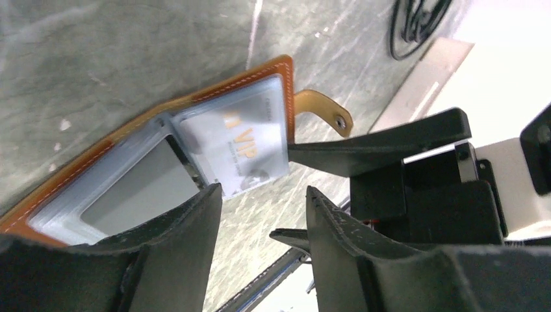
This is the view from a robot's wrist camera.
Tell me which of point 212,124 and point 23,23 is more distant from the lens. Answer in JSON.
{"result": "point 212,124"}
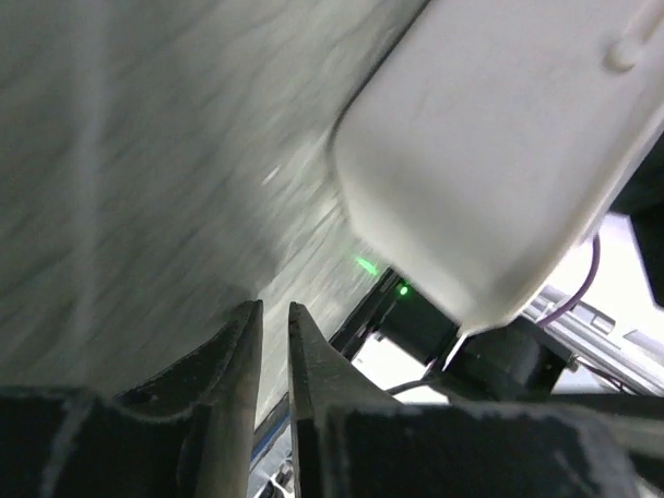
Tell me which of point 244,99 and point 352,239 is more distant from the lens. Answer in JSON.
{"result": "point 352,239"}
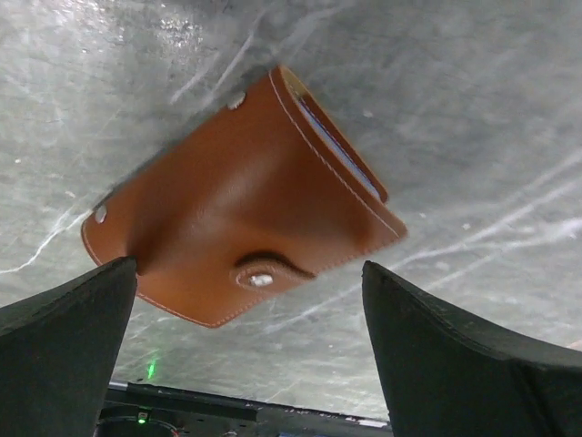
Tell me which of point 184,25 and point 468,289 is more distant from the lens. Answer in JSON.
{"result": "point 468,289"}
